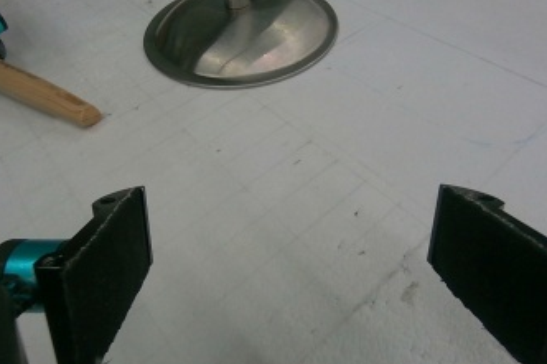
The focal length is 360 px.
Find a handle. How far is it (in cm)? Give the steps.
Position in the image: (35, 86)
Endpoints: (21, 103), (33, 74)
Size in pixels = √((33 − 21)² + (103 − 74)²) = 31 px
True size ≈ 2.0 cm
Distance = focal length × true size ÷ size in pixels = 360 × 2.0 ÷ 31 = 23.2 cm
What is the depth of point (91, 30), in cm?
29.0
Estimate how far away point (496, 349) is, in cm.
13.0
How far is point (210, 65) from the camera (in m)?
0.242
